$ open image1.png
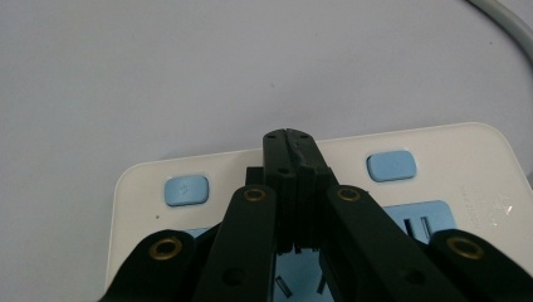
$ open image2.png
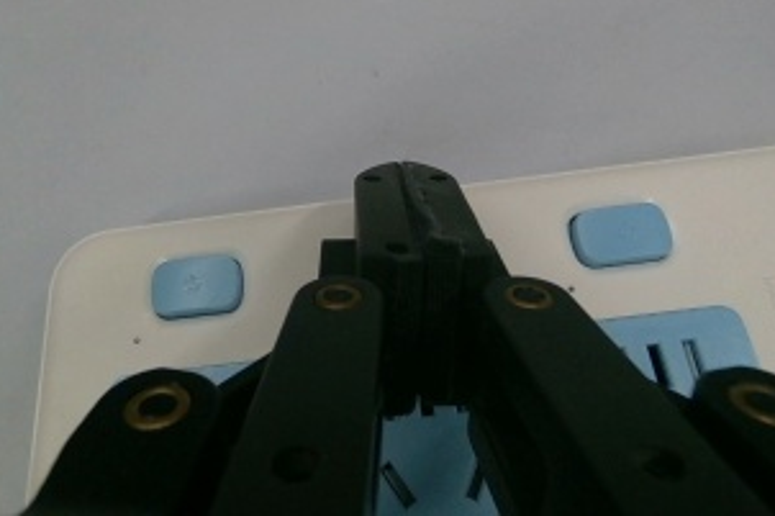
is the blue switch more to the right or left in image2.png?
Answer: right
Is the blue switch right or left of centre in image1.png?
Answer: left
